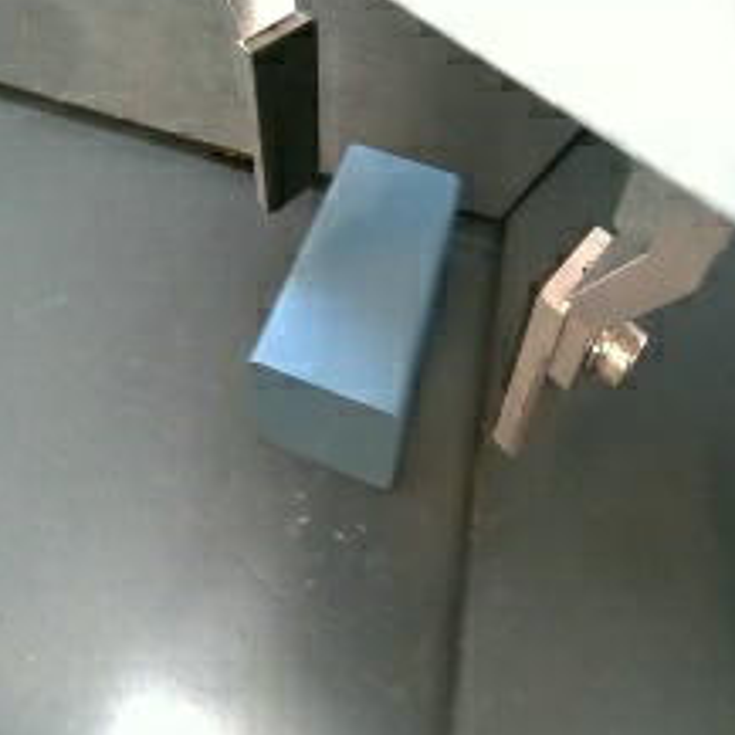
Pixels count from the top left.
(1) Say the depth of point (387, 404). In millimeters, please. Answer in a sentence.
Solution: Looking through the camera, point (387, 404) is about 158 millimeters away.
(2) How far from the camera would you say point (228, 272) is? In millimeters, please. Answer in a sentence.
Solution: Point (228, 272) is at a depth of 228 millimeters.
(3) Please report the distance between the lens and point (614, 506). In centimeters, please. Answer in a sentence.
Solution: The depth of point (614, 506) is 13.7 centimeters.
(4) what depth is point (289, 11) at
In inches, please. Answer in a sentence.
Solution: Along the camera's viewing axis, point (289, 11) is 6.1 inches out.
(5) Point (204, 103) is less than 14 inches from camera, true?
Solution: Yes
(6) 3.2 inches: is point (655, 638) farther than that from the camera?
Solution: Yes
